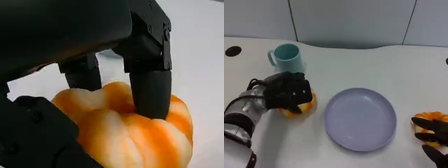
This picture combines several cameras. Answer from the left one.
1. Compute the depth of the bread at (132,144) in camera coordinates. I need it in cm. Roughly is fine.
12 centimeters
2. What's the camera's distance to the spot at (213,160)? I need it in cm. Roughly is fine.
18 centimeters
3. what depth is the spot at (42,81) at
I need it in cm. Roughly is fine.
25 centimeters
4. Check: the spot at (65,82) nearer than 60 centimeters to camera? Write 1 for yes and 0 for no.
1
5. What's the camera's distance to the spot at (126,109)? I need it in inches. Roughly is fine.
6 inches
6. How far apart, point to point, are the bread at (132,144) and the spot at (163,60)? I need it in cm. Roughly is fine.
5 centimeters
